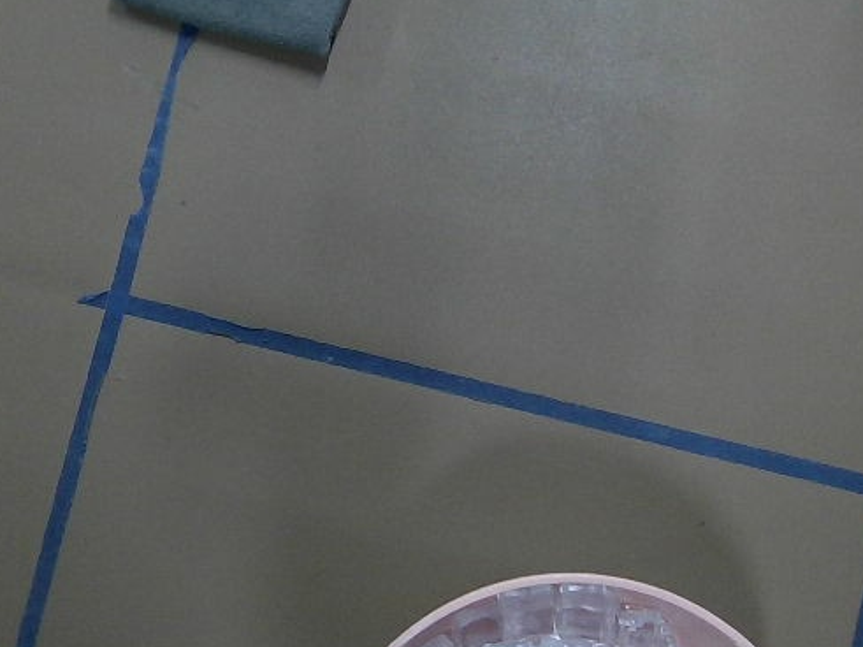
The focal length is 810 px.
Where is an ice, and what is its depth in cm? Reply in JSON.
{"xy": [526, 607], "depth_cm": 34.7}
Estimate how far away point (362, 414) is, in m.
0.411
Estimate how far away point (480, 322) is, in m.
0.411
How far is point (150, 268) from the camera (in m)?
0.417
